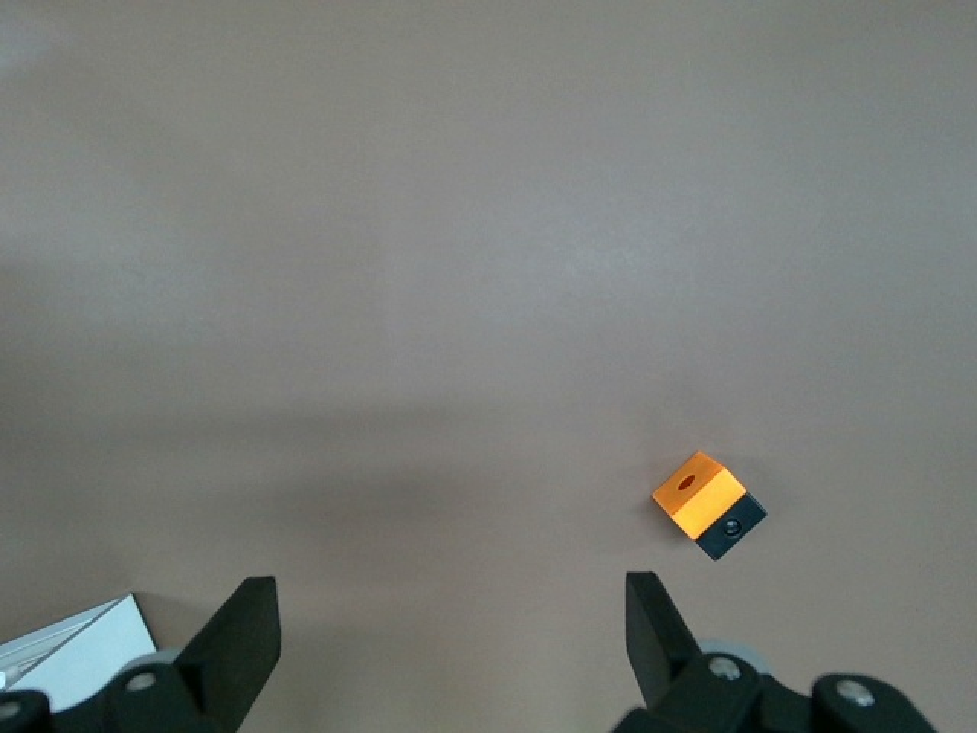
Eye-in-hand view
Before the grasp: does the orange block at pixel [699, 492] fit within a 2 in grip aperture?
No.

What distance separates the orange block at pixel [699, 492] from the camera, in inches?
I'd say 22.5 in.

